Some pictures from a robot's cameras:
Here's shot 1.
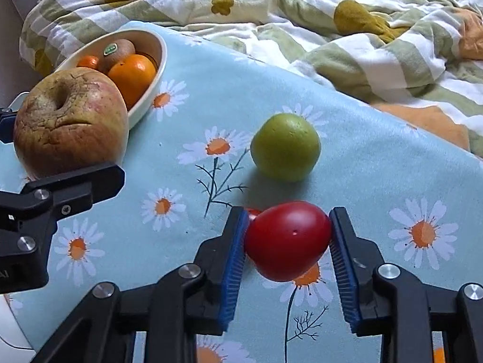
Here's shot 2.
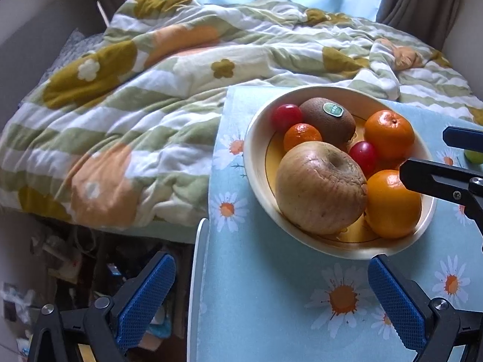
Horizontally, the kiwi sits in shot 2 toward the right.
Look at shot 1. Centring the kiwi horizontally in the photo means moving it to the right.
